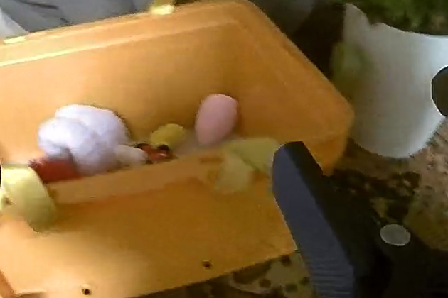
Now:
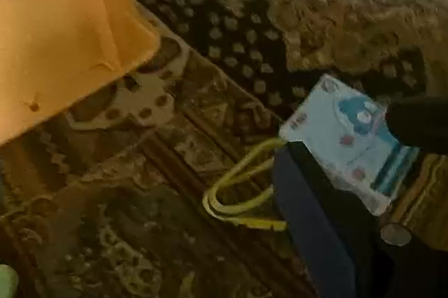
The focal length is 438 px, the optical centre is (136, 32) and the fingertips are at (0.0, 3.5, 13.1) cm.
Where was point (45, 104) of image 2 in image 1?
[216, 265]
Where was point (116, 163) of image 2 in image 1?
out of view
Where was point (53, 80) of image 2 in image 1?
[229, 248]
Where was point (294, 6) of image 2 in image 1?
[425, 217]
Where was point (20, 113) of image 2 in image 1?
[195, 268]
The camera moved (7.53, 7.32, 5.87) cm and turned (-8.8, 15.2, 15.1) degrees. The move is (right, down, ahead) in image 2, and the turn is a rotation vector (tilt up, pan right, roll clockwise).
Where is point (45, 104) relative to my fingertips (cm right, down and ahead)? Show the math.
Match in image 1: (216, 265)
Lens distortion: too large to triangulate
Depth ~ 27.7 cm
Right of the camera ~ -5.9 cm
Down from the camera ~ 4.7 cm
Offset = (right, down, depth) - fingertips = (-5.9, 4.7, 27.7) - (0.0, 3.5, 13.1) = (-5.9, 1.2, 14.6) cm
Between the fingers? no
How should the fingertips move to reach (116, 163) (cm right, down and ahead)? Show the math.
Match in image 1: out of view, so can't triangulate
Depth ~ 25.3 cm
Right of the camera ~ -1.2 cm
Down from the camera ~ 7.8 cm
Offset = (right, down, depth) - fingertips = (-1.2, 7.8, 25.3) - (0.0, 3.5, 13.1) = (-1.2, 4.3, 12.2) cm
Between the fingers? no
